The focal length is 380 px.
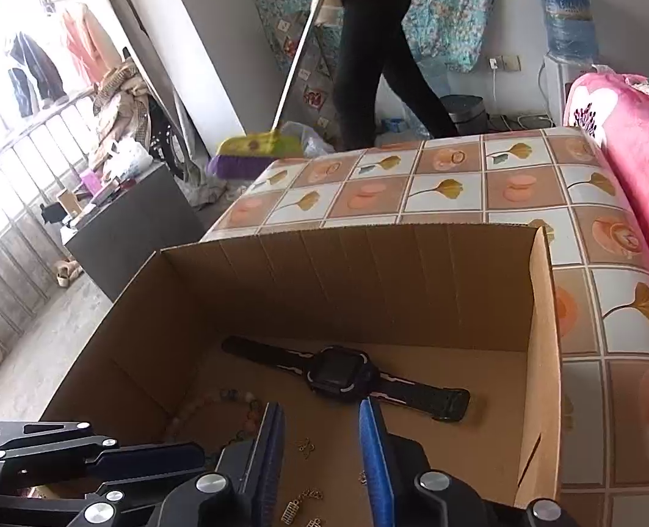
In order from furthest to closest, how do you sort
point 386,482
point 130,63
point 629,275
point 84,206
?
point 130,63 → point 84,206 → point 629,275 → point 386,482

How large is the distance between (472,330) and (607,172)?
33.6 centimetres

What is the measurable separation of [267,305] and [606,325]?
28.0 centimetres

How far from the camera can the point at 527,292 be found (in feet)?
0.69

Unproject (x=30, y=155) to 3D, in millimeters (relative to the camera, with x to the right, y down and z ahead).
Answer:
(-1917, -812, 1866)

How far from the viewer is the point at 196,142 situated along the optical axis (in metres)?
1.85

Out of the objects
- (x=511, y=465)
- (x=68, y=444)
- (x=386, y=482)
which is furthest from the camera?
(x=511, y=465)

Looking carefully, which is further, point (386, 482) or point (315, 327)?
point (315, 327)

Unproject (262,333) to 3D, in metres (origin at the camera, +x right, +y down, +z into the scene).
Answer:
(-0.058, 0.064, 0.344)

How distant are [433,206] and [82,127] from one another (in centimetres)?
268.6

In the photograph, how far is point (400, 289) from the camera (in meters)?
0.25

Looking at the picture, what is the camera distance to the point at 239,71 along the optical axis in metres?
1.67

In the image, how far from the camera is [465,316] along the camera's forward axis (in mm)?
243

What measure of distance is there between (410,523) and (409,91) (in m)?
1.31

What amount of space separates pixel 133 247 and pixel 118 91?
1017mm

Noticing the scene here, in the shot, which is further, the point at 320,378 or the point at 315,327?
the point at 315,327

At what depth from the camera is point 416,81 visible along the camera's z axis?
1.14 metres

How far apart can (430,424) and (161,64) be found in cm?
196.3

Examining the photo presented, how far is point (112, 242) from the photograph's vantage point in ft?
4.55

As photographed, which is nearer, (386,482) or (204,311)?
(386,482)

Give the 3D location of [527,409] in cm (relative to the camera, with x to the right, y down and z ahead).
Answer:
(12.7, 8.6, 19.5)

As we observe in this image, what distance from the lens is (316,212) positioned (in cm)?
50.7

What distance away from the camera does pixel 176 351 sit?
31.9 cm
